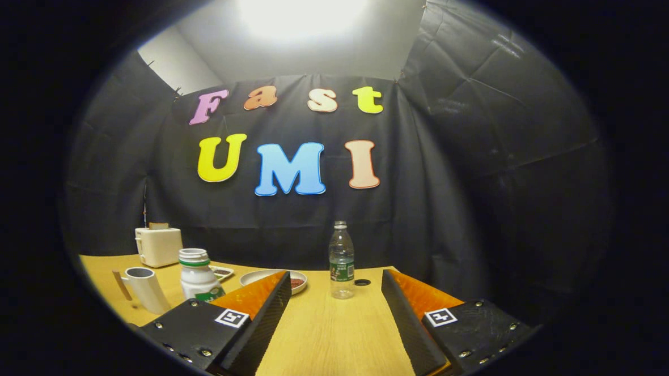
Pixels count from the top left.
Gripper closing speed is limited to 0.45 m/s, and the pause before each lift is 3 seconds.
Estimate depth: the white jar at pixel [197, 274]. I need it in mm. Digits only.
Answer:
134
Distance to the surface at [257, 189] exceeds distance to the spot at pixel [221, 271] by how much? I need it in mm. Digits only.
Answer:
329
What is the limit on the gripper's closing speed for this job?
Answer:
0.45 m/s
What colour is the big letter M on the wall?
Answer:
Light blue
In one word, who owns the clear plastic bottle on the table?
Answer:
I can't tell who owns the bottle from a photo.
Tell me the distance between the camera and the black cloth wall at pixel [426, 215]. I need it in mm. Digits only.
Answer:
787
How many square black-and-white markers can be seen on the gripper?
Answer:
Two markers
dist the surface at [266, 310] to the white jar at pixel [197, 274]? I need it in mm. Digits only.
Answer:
122
